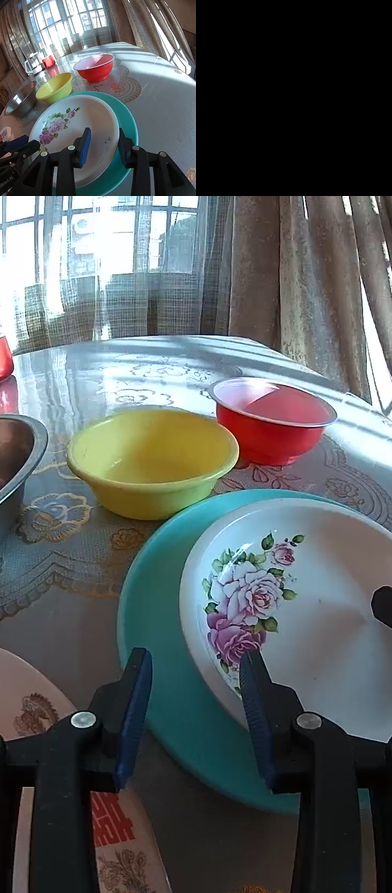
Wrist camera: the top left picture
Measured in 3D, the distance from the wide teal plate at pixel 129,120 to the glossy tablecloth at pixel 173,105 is 10.0 cm.
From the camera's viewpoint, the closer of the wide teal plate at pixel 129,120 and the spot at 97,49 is the wide teal plate at pixel 129,120.
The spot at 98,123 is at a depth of 13.5 cm.
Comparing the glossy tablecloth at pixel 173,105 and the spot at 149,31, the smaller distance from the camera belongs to the glossy tablecloth at pixel 173,105.
